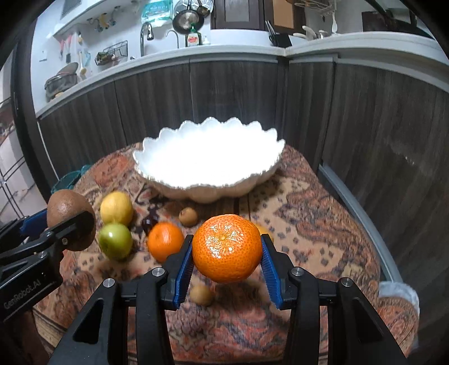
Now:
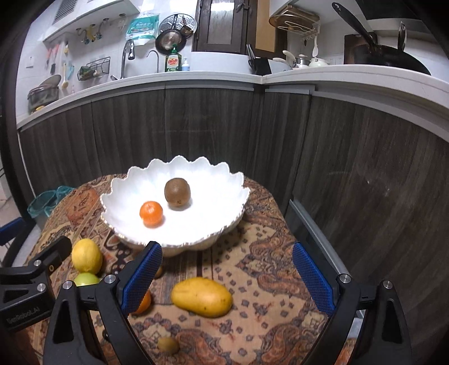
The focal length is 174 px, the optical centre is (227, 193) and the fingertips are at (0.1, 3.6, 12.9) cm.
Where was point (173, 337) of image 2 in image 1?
[207, 287]
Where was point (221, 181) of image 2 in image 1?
[254, 136]
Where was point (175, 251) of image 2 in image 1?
[213, 196]
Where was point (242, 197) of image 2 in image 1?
[277, 148]
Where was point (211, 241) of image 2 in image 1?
[251, 183]
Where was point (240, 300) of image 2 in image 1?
[279, 246]
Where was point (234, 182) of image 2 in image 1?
[267, 137]
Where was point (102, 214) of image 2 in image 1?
[136, 168]
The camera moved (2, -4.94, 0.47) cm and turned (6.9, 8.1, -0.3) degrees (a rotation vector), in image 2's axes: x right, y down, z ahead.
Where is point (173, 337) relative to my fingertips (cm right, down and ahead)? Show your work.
Same point in image 1: (207, 287)
Lens distortion: too large to triangulate
Depth: about 14.4 cm
Right of the camera: about -6.3 cm
Down from the camera: about 17.0 cm
From the fingertips = (right, down, depth) - fingertips = (-6.3, 17.0, 14.4) - (0.1, 3.6, 12.9) = (-6.4, 13.4, 1.5) cm
Between the fingers? no
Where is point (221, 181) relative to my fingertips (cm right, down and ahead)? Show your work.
Same point in image 1: (254, 136)
Lens distortion: too large to triangulate
Depth: about 38.6 cm
Right of the camera = (x - centre x) * depth / focal length = (221 - 227) * 38.6 / 174 = -1.3 cm
Down from the camera = (y - centre y) * depth / focal length = (181 - 193) * 38.6 / 174 = -2.7 cm
From the fingertips = (right, down, depth) - fingertips = (-1.3, -2.7, 38.6) - (0.1, 3.6, 12.9) = (-1.4, -6.3, 25.7) cm
Between the fingers? no
